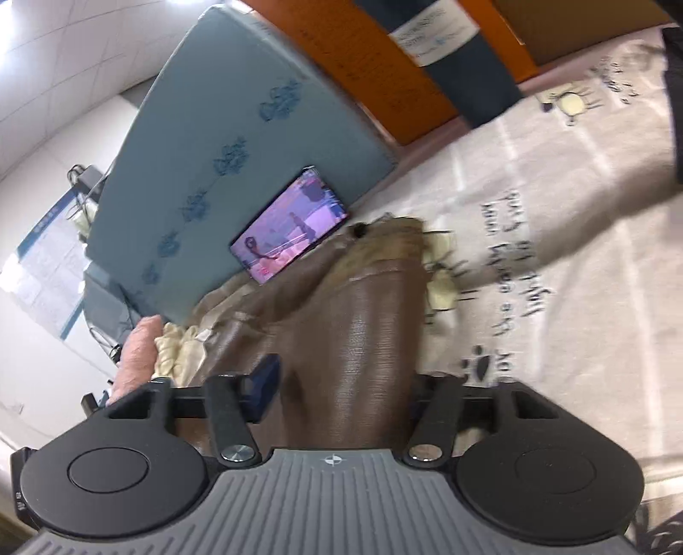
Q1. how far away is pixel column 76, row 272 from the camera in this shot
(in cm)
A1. Approximately 209.7 cm.

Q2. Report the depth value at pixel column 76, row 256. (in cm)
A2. Roughly 212.3 cm.

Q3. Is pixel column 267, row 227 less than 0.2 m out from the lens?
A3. no

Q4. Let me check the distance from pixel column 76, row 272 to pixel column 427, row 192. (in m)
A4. Somewhere around 2.932 m.

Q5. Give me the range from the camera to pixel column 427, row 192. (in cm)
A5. About 25.7 cm.

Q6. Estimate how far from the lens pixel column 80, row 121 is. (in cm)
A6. Around 225.1 cm.

